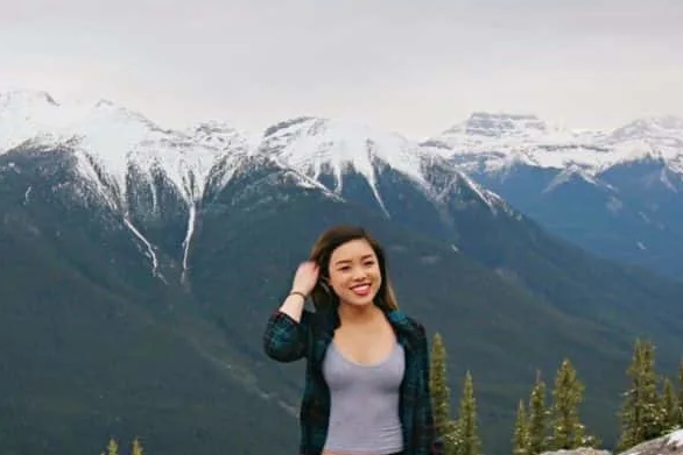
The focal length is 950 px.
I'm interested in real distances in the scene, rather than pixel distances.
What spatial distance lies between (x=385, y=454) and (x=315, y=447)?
528 mm

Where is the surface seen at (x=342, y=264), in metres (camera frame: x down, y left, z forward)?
(0.28, 0.01, 6.98)

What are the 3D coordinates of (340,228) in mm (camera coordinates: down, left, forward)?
(21, 23, 7049)

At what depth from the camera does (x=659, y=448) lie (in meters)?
29.0

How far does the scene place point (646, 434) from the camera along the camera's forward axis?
63.6 metres

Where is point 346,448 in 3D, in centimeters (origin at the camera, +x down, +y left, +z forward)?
(163, -2, 693)

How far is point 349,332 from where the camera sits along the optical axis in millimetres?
7073

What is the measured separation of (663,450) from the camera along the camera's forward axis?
92.0 ft

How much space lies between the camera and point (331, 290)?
720 centimetres

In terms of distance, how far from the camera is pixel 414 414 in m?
7.14

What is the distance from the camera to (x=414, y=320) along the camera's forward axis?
7451mm

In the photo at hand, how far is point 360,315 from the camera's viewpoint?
23.5ft

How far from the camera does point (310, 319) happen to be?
23.4 feet
